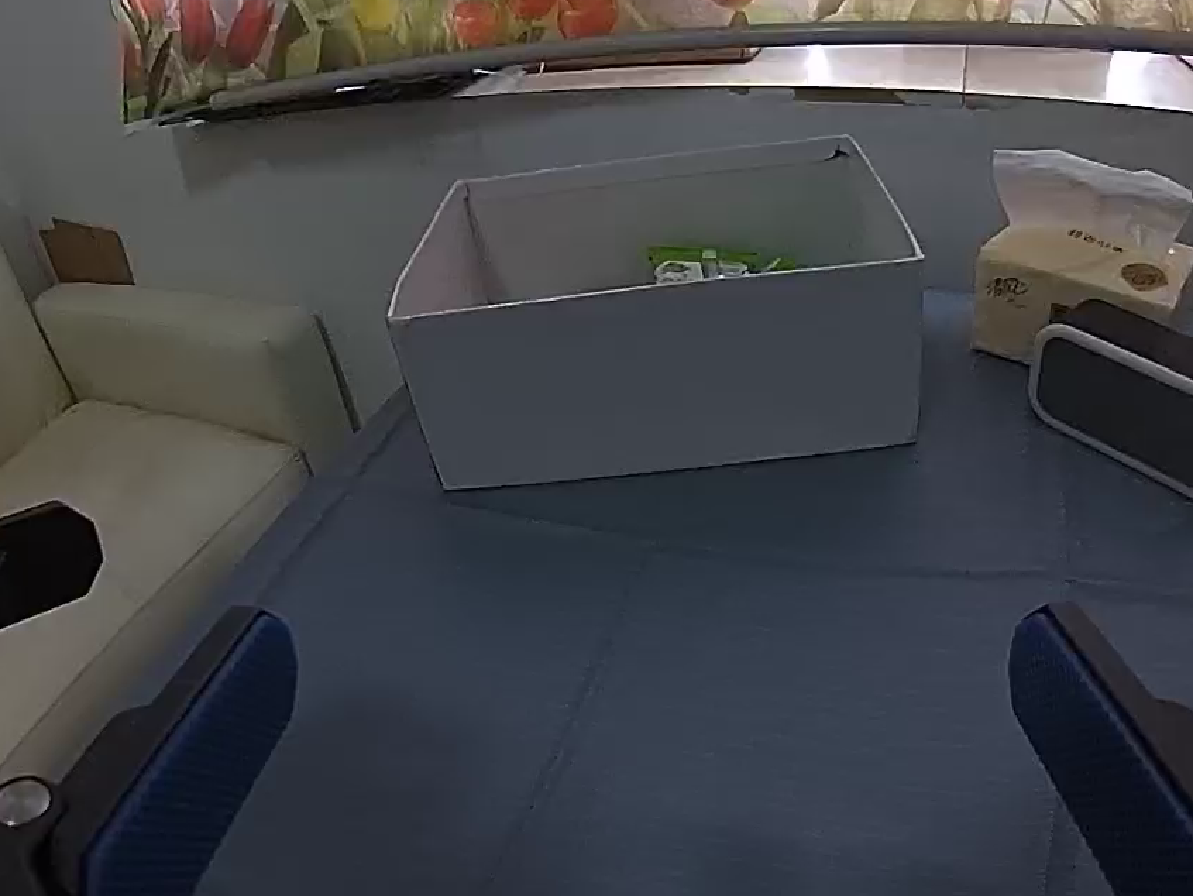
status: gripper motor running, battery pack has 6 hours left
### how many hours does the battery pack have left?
6 hours

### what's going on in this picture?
a gripper is open over a table with a dark blue cover, facing an open box with some green packaging inside, with tissues nearby and a sofa off to the left.

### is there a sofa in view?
yes, on the left

### how wide would u say the white open box near (662, 364) is
No need to be exact.
28 centimetres

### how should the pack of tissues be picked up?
grip its sides gently, don't crush it

### Camera-wise, the cream sofa near (98, 421) or the dark speaker near (1148, 400), which is closer?
the dark speaker

